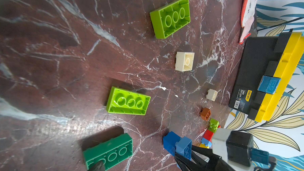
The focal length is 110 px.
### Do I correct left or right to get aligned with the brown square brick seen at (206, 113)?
Right.

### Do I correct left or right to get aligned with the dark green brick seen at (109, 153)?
Left.

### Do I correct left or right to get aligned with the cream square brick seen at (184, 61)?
Right.

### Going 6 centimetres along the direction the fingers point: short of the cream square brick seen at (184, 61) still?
Yep.

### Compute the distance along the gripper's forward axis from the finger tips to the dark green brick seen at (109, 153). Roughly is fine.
5 centimetres.

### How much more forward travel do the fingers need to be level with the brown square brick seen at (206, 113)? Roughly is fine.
26 centimetres.

